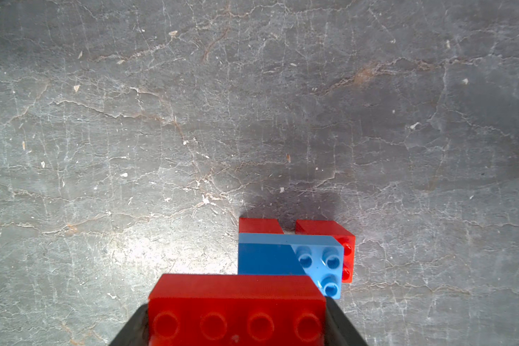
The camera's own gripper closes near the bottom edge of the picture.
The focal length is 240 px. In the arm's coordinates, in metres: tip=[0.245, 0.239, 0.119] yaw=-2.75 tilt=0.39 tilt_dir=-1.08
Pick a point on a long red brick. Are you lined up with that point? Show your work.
Long red brick: at (235, 334)
Spot straight below the gripper: (233, 323)
Gap right in the picture ≈ 0.001 m
Gap up in the picture ≈ 0.001 m
Picture right, in the arm's axes = (cos(yaw), sin(yaw)) = (cos(-2.75), sin(-2.75)) = (-0.924, -0.382)
Picture up, in the arm's axes = (-sin(yaw), cos(yaw)) = (0.382, -0.924)
Move = gap right * picture right + gap up * picture up = 0.001 * (-0.924, -0.382) + 0.001 * (0.382, -0.924) = (-0.001, -0.001) m
Goal = tip + move = (0.245, 0.239) + (-0.001, -0.001) = (0.244, 0.238) m
Length of the move = sqrt((-0.001)^2 + (-0.001)^2) = 0.001 m
Lined up (within 0.02 m)? 0.001 < 0.02, so yes
